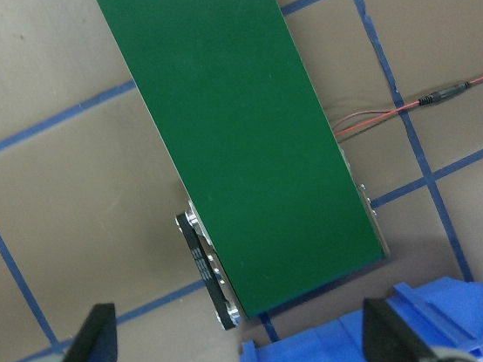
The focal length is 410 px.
The image puts the green conveyor belt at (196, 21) at a depth of 14.5 inches.
The vertical component of the green conveyor belt's offset from the gripper axis, in the wrist image, is 6.4 inches up.
The side-to-side move that centers the gripper on the green conveyor belt is 0.9 inches to the left.
